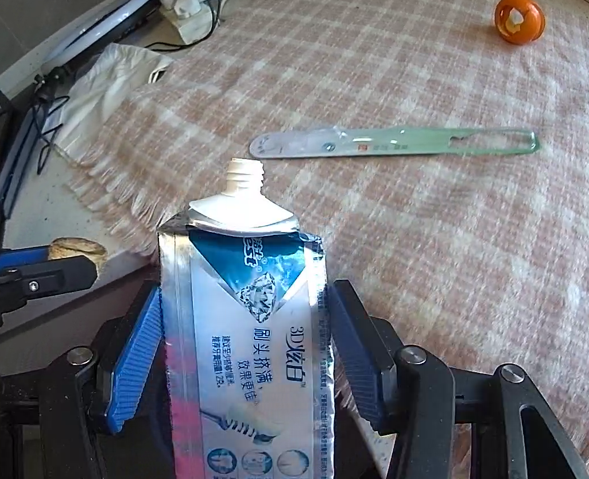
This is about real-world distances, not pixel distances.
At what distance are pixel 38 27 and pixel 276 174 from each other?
2.102 ft

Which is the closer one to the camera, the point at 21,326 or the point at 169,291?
the point at 169,291

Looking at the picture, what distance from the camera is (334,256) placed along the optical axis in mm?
209

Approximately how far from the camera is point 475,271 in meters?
0.177

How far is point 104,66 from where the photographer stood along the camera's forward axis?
40.8cm

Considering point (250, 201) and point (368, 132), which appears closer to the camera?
point (250, 201)

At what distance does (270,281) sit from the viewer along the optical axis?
11.3 centimetres

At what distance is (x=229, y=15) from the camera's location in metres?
0.390

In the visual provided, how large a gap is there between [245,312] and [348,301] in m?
0.032

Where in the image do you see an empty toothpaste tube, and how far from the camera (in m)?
(254, 360), 0.106 m

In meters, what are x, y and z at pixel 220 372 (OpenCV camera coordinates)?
(-0.022, 0.042, 0.104)

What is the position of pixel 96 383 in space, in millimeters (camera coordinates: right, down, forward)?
(-46, 36, 71)

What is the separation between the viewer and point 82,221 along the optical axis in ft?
0.926

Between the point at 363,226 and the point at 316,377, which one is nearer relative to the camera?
the point at 316,377

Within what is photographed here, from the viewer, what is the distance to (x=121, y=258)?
0.262 m

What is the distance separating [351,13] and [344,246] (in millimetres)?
285

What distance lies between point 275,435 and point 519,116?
27.0 cm

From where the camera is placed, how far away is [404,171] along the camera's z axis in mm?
227
